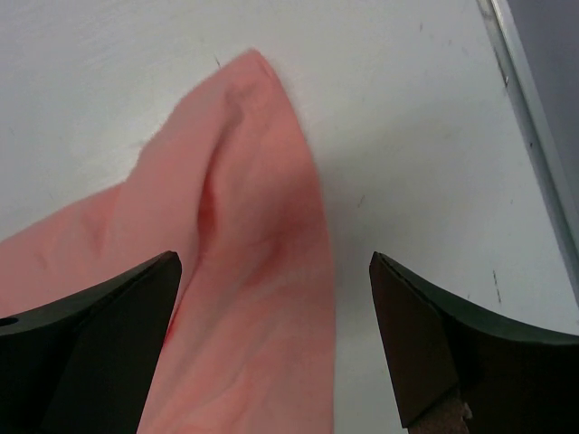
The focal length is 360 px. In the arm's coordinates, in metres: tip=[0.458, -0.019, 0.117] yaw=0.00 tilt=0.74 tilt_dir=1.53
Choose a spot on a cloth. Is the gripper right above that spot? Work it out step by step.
Cloth: at (222, 189)
Going straight down, the gripper lands at: (275, 225)
Offset right in the picture ≈ -0.034 m
Offset up in the picture ≈ 0.026 m
Picture right, in the arm's axes = (cos(yaw), sin(yaw)) = (cos(0.00), sin(0.00)) = (1.000, 0.000)
Picture up, in the arm's axes = (-sin(yaw), cos(yaw)) = (0.000, 1.000)
Move = offset right × picture right + offset up × picture up = -0.034 × (1.000, 0.000) + 0.026 × (0.000, 1.000) = (-0.034, 0.026) m
New position = tip + move = (0.458, -0.019) + (-0.034, 0.026) = (0.424, 0.007) m
Distance to move = √((-0.034)² + 0.026²) = 0.043 m
Lined up (within 0.02 m)? 0.043 ≥ 0.02, so no
